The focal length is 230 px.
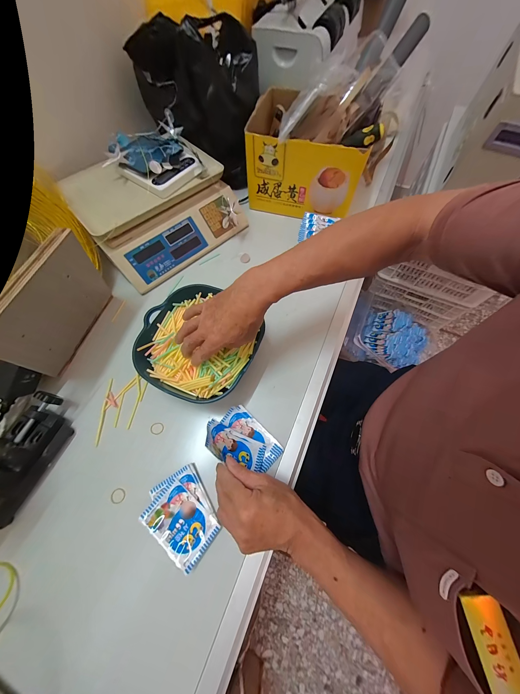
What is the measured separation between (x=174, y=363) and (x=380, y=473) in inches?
13.52

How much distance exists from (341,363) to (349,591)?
0.398m

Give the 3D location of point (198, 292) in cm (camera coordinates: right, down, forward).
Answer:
(-12.0, -10.7, 43.9)

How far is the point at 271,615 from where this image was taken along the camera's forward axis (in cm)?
75.8

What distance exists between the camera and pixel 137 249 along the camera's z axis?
19.40 inches

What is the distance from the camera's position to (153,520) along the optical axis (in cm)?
34.0

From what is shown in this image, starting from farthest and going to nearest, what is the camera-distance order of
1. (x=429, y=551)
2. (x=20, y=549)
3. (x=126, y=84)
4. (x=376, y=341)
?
1. (x=376, y=341)
2. (x=126, y=84)
3. (x=20, y=549)
4. (x=429, y=551)

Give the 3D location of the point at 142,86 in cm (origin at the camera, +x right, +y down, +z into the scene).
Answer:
(-28.1, -62.5, 54.1)

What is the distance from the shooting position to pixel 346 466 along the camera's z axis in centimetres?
44.9

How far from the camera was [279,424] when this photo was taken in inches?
15.75

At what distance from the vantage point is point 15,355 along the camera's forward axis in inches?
12.92

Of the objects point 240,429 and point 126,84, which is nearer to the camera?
point 240,429

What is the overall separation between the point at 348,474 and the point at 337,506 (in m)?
0.061

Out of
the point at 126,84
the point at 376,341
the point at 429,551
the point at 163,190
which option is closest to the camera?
the point at 429,551

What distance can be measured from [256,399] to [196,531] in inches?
8.46

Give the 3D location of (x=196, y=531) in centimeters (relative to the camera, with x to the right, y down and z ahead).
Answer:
(-9.4, 27.4, 33.6)

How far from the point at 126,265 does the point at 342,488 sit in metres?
0.636

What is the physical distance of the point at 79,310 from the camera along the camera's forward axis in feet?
1.435

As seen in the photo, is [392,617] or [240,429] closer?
[392,617]

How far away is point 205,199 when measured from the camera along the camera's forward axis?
1.758ft

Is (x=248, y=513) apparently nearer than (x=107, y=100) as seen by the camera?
Yes

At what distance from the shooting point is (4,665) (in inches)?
11.31

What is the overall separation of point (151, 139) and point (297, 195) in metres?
0.359
